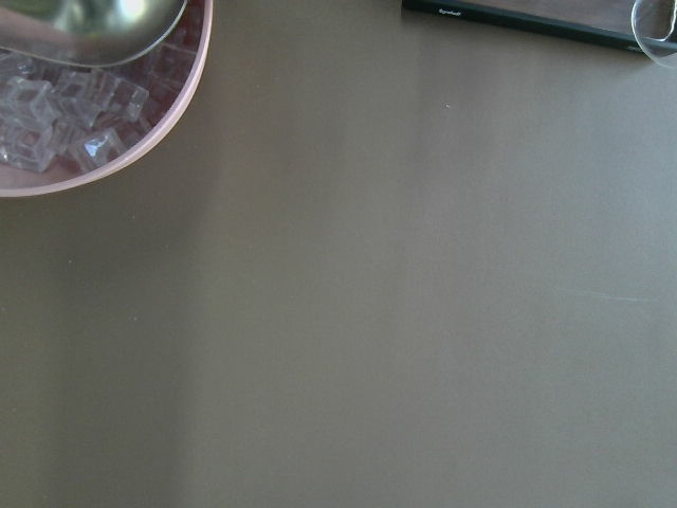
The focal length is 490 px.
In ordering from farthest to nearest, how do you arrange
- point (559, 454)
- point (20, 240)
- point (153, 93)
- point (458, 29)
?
1. point (559, 454)
2. point (458, 29)
3. point (20, 240)
4. point (153, 93)

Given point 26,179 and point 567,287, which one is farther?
point 567,287

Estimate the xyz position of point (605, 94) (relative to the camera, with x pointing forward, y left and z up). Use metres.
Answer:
(0.366, -0.199, 0.118)

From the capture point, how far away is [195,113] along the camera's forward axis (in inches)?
13.18

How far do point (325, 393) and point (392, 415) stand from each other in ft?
0.174

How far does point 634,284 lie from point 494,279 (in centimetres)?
11.2

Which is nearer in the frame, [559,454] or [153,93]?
[153,93]

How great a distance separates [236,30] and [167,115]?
12.3 cm

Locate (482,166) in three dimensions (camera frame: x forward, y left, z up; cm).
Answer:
(35.8, -10.5, 6.3)

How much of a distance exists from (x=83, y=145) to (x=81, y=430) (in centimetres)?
19.4

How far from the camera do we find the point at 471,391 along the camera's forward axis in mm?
365

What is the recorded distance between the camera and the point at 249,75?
0.337 meters

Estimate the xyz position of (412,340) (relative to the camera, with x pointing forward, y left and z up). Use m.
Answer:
(0.358, -0.053, -0.064)

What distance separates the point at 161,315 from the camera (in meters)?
0.338

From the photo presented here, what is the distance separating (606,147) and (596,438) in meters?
0.223

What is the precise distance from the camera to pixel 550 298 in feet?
1.208

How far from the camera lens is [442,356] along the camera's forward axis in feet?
1.184

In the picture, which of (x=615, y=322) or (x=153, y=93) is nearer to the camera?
(x=153, y=93)

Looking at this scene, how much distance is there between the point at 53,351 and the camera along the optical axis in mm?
331

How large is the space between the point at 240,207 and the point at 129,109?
0.095 m

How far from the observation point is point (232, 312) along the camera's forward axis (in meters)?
0.343

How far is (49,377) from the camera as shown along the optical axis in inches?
13.05

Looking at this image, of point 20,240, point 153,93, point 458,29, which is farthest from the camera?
point 458,29
